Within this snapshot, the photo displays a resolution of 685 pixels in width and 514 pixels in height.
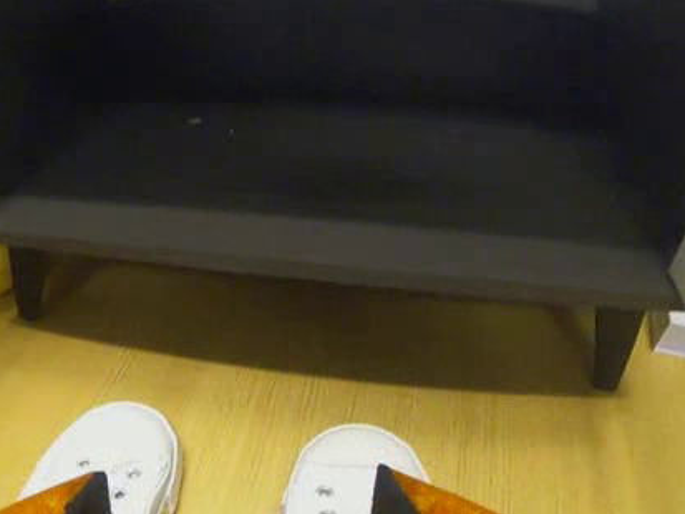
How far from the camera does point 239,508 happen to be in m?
0.267

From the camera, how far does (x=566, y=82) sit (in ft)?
1.524

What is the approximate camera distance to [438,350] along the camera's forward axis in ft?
1.251

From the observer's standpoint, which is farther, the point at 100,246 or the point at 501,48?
the point at 501,48

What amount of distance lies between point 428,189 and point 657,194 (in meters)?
0.162

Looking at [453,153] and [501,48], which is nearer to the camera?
[453,153]

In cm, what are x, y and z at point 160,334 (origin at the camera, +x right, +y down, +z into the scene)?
(-13.5, 6.6, 37.5)

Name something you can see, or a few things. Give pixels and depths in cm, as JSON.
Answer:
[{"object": "pale wooden counter", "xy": [170, 382], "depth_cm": 34.0}]

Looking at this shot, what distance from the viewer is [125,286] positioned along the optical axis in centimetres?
41.6

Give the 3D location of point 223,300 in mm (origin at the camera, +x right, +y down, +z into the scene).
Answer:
(-94, 40, 409)

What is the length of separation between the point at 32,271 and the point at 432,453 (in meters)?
0.322

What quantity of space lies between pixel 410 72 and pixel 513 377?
32.3cm

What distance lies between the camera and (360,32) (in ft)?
1.502

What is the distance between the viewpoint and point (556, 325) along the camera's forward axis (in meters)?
0.409

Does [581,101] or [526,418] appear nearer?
[526,418]

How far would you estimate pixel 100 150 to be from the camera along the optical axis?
15.20 inches

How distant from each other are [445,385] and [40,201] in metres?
0.317

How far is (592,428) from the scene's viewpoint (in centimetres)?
32.5
